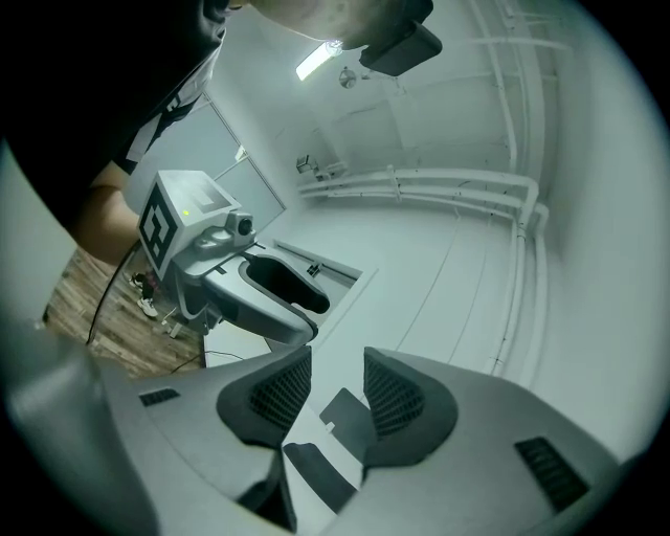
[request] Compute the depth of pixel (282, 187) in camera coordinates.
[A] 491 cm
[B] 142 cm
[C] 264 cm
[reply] [C]
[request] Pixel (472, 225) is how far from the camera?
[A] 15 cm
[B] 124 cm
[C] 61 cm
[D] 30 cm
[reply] [B]
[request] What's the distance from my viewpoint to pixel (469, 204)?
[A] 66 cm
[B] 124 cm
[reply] [B]
